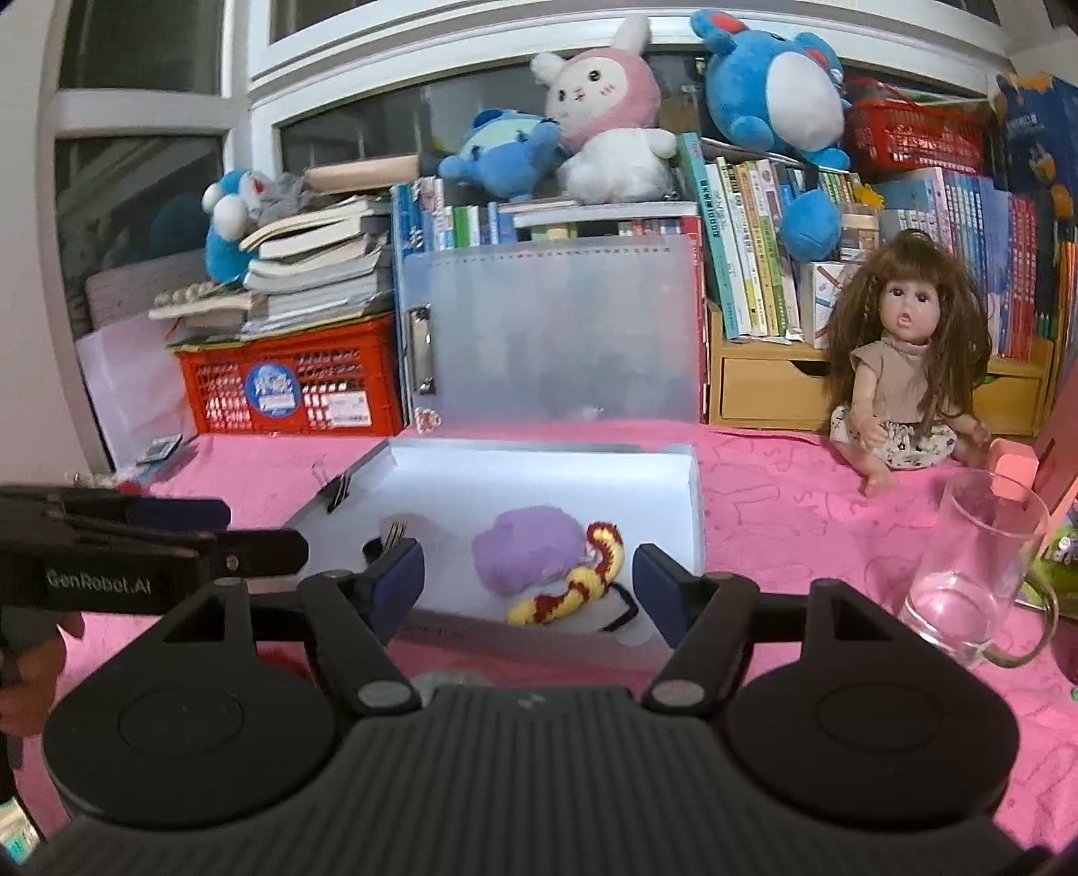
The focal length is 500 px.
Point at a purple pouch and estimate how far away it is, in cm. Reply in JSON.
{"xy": [533, 546], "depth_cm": 31.3}
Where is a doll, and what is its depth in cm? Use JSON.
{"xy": [911, 345], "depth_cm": 38.1}
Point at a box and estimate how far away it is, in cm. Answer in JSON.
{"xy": [821, 278], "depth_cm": 46.5}
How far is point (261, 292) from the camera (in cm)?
55.0
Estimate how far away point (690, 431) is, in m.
0.513
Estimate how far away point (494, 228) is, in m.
0.535
